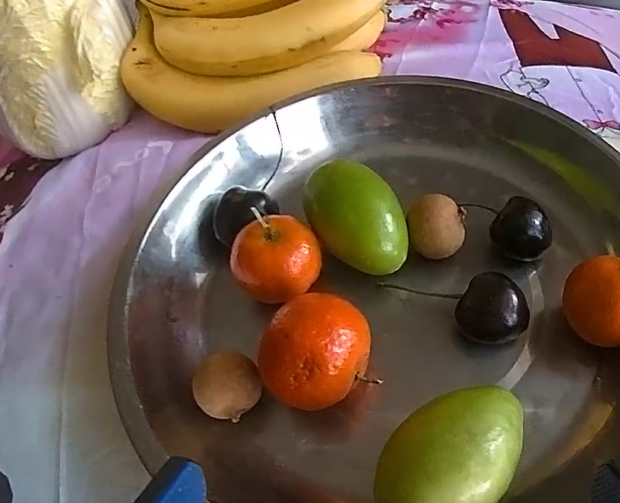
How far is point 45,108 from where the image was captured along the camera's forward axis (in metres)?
0.26

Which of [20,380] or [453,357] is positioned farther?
[20,380]

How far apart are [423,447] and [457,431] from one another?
11 mm

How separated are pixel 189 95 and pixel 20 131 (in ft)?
0.42

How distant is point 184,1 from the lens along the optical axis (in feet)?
0.82

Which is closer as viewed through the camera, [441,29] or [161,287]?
[161,287]

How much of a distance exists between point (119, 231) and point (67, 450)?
121 mm

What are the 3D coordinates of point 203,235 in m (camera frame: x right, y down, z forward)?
(-0.050, -0.008, 0.216)

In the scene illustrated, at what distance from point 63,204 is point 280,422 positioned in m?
0.21

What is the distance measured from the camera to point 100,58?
0.23 metres

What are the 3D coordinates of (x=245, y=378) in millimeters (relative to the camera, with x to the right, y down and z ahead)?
(-24, 44, 161)

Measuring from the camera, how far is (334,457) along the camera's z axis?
153 mm

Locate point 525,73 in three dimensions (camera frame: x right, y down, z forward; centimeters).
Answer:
(14.3, -13.1, 28.7)

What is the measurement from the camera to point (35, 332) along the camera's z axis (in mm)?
216

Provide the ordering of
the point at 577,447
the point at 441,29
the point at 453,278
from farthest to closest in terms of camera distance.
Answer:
the point at 441,29, the point at 453,278, the point at 577,447

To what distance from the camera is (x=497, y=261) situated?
0.19m

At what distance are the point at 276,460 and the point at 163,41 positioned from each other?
24.5 centimetres

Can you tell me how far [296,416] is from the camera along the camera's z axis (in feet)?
0.54

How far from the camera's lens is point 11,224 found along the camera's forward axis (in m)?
0.28

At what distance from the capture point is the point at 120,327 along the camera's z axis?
0.550 feet

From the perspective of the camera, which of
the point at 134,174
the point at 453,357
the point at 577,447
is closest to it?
the point at 577,447

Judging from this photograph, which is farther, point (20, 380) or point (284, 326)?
point (20, 380)

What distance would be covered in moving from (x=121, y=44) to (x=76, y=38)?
0.06 metres
